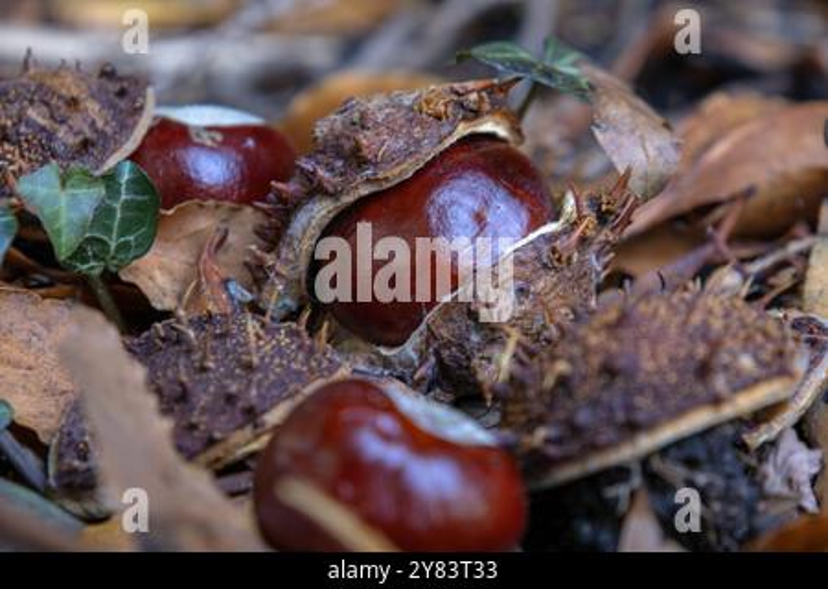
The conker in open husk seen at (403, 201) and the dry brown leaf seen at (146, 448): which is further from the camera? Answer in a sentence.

My answer is the conker in open husk.

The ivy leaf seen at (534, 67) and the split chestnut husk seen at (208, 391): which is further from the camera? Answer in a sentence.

My answer is the ivy leaf.

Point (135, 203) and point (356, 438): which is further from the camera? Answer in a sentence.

My answer is point (135, 203).

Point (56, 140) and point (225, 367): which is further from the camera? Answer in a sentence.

My answer is point (56, 140).

